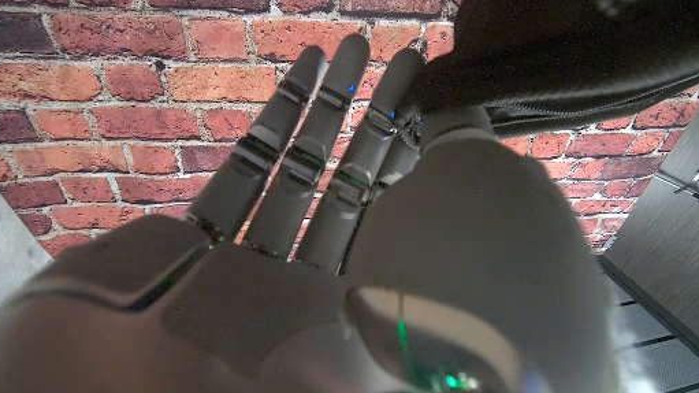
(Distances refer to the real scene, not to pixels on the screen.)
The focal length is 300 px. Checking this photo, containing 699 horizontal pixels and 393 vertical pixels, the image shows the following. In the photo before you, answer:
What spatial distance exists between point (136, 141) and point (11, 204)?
0.29 meters

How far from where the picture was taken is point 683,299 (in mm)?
1679

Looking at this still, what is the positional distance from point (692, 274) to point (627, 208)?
3.851 ft

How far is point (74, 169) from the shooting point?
57.0 centimetres

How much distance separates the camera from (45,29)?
439mm

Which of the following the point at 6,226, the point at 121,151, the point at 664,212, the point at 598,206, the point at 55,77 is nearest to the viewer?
the point at 55,77

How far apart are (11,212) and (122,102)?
20.22 inches

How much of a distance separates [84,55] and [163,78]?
0.381 feet

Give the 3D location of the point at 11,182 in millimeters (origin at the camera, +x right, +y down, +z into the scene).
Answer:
(-652, -24, 555)

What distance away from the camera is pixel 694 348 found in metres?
1.64

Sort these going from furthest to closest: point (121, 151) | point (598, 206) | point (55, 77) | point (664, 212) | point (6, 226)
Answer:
point (664, 212) → point (598, 206) → point (6, 226) → point (121, 151) → point (55, 77)

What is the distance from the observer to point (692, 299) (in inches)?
64.60

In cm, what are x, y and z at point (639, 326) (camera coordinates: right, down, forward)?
(158.8, 65.9, 176.1)

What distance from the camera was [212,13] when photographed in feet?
1.54

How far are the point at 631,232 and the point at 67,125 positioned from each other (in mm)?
2578

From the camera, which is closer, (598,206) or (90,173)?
(90,173)

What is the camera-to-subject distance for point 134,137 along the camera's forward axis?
21.88 inches

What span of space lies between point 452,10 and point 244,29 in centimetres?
35.7

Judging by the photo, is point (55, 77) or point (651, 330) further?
point (651, 330)

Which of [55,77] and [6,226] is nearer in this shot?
[55,77]

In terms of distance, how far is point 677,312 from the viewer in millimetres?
1709

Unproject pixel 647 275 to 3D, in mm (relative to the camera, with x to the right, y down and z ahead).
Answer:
(1698, 418, 1829)

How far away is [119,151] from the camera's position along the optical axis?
566 mm
